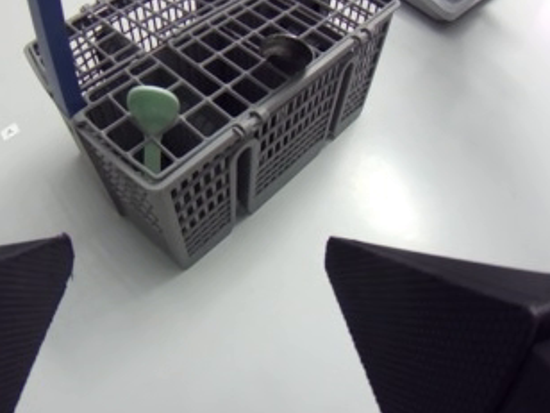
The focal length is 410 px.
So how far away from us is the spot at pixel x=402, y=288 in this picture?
approx. 86 mm

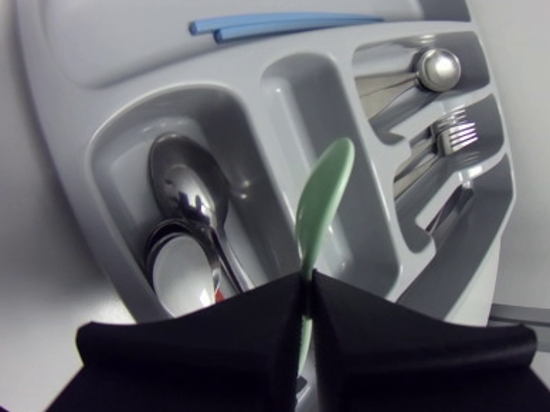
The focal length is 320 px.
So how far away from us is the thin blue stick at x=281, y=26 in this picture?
approx. 162 mm

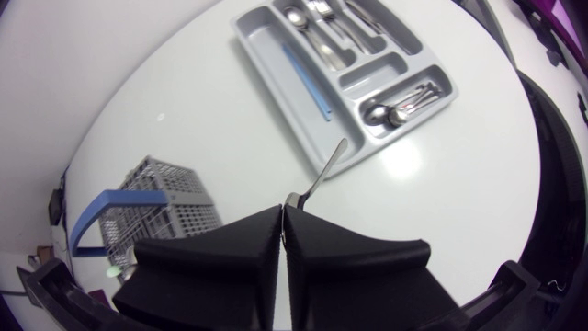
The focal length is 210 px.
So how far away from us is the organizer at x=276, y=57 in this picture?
approx. 374 mm

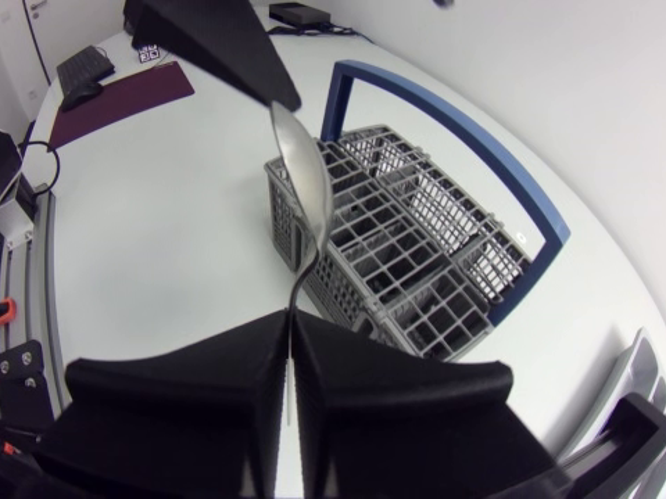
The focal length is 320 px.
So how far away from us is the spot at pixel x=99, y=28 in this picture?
approx. 1265 mm

